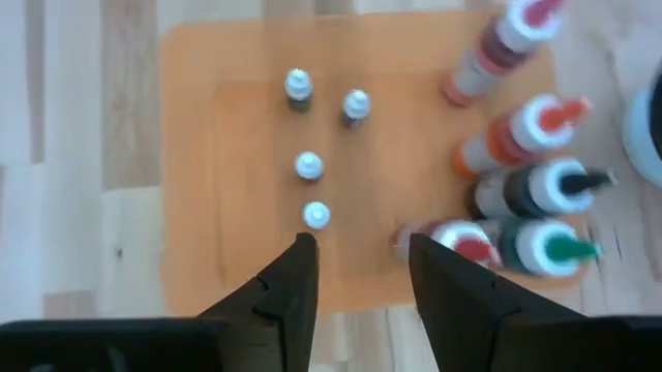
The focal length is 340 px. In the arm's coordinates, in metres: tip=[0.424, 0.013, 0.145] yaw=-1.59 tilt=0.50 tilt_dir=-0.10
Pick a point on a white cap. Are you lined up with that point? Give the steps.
White cap: at (316, 211)
Going straight down, the gripper lands at: (336, 238)
Error right in the picture ~ -0.016 m
Error up in the picture ~ 0.020 m
Picture right, in the arm's axes = (cos(yaw), sin(yaw)) = (cos(-1.59), sin(-1.59)) = (-0.019, -1.000)
Picture up, in the arm's axes = (-sin(yaw), cos(yaw)) = (1.000, -0.019)
Move = error right * picture right + error up * picture up = -0.016 * (-0.019, -1.000) + 0.020 * (1.000, -0.019) = (0.020, 0.016) m
New position = tip + move = (0.424, 0.013) + (0.020, 0.016) = (0.444, 0.029) m
Distance to move = sqrt(0.020**2 + 0.016**2) = 0.026 m
Lined up (within 0.02 m)? 0.026 >= 0.02, so no
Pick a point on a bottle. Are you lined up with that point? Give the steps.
Bottle: at (515, 32)
Going straight down, the gripper lands at: (336, 238)
Error right in the picture ~ 0.096 m
Error up in the picture ~ 0.118 m
Picture right, in the arm's axes = (cos(yaw), sin(yaw)) = (cos(-1.59), sin(-1.59)) = (-0.019, -1.000)
Picture up, in the arm's axes = (-sin(yaw), cos(yaw)) = (1.000, -0.019)
Move = error right * picture right + error up * picture up = 0.096 * (-0.019, -1.000) + 0.118 * (1.000, -0.019) = (0.116, -0.098) m
New position = tip + move = (0.424, 0.013) + (0.116, -0.098) = (0.540, -0.085) m
Distance to move = sqrt(0.116**2 + (-0.098)**2) = 0.152 m
Lined up (within 0.02 m)? 0.152 >= 0.02, so no
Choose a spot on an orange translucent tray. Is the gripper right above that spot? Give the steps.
Orange translucent tray: at (235, 134)
Going straight down, the gripper lands at: (336, 238)
Error right in the picture ~ -0.082 m
Error up in the picture ~ 0.081 m
Picture right, in the arm's axes = (cos(yaw), sin(yaw)) = (cos(-1.59), sin(-1.59)) = (-0.019, -1.000)
Picture up, in the arm's axes = (-sin(yaw), cos(yaw)) = (1.000, -0.019)
Move = error right * picture right + error up * picture up = -0.082 * (-0.019, -1.000) + 0.081 * (1.000, -0.019) = (0.083, 0.080) m
New position = tip + move = (0.424, 0.013) + (0.083, 0.080) = (0.507, 0.093) m
Distance to move = sqrt(0.083**2 + 0.080**2) = 0.115 m
Lined up (within 0.02 m)? 0.115 >= 0.02, so no
